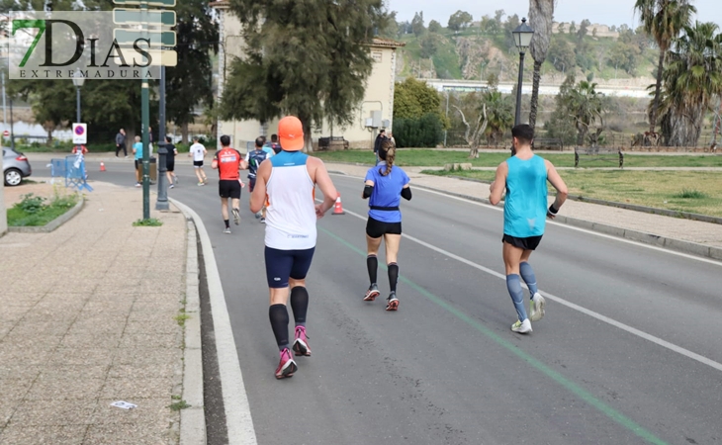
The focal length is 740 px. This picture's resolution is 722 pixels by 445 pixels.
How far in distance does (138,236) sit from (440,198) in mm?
11466

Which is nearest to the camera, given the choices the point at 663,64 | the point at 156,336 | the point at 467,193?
the point at 156,336

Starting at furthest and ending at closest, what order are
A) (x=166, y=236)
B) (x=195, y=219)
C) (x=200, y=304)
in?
(x=195, y=219) > (x=166, y=236) > (x=200, y=304)

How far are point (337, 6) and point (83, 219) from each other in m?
32.2

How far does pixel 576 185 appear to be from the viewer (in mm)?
24594

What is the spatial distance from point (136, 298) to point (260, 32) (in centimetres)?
3805

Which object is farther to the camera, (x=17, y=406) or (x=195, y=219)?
(x=195, y=219)

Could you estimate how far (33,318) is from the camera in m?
6.97

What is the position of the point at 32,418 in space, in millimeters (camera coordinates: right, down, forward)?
(-2021, 1207, 4531)

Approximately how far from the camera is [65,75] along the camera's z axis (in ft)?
155

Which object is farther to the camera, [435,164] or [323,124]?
[323,124]

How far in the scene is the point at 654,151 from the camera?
1983 inches

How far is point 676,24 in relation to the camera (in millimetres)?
50031

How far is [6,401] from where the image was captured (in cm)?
479

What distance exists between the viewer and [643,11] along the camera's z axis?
5062 cm

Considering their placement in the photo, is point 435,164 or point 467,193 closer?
point 467,193

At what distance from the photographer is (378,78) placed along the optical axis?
198 ft

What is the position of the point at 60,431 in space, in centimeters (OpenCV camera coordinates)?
(-177, 123, 435)

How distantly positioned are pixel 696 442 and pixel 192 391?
3314mm

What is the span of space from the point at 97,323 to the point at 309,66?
3596cm

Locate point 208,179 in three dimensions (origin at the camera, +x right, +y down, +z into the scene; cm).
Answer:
(-617, -174, 2975)

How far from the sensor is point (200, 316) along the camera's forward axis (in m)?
7.51

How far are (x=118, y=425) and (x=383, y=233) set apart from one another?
4.39 metres
